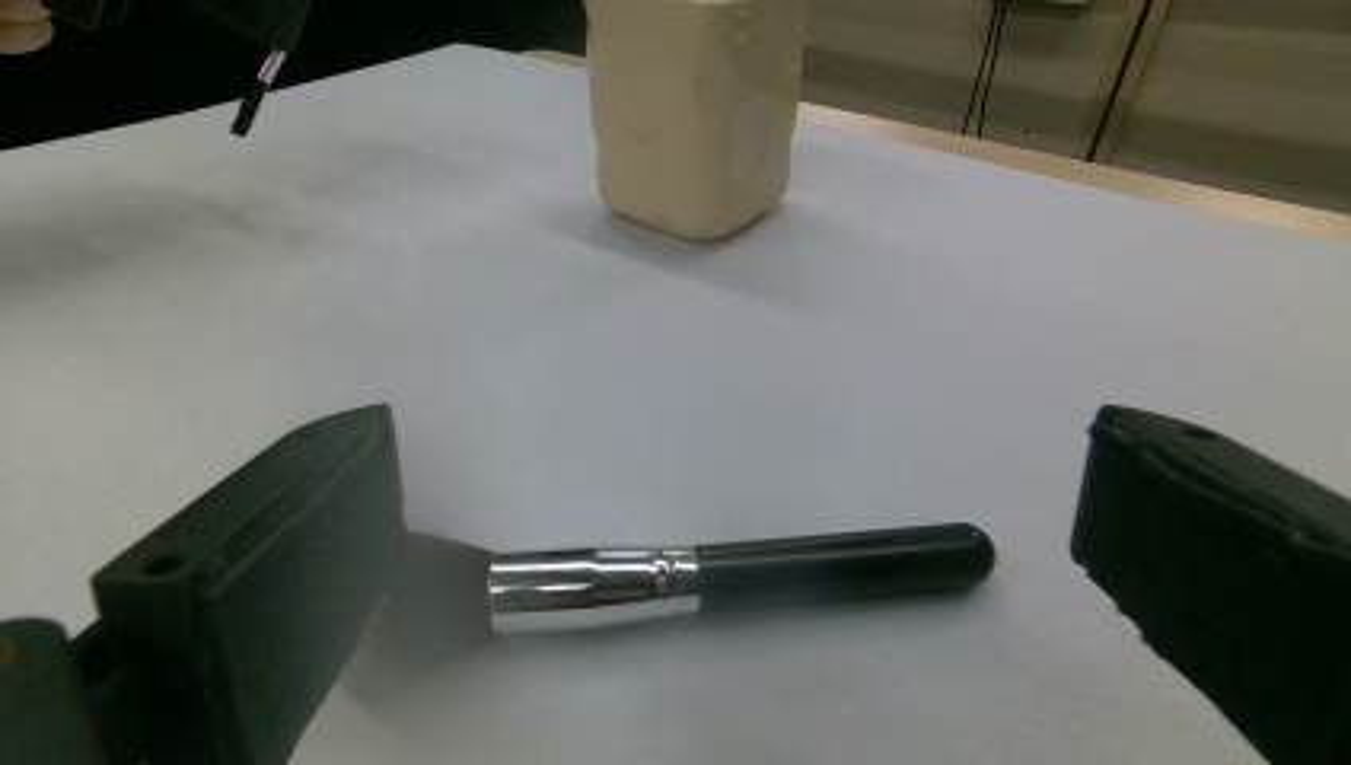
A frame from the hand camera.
1. Is the silver ferrule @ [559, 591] too wide for fingers limited to a 0.8 centimetres opening? Answer yes or no.
Yes.
2. Is the dark handle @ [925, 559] too wide for the robot's fingers, which open to 3 centimetres? Answer yes or no.
No.
3. Which 3D move takes the dark handle @ [925, 559] to the silver ferrule @ [559, 591], stated as camera left/right, up/down and forward/back distances? In cm, please. Positive means right and up and forward.
(-9.3, -0.6, -0.7)
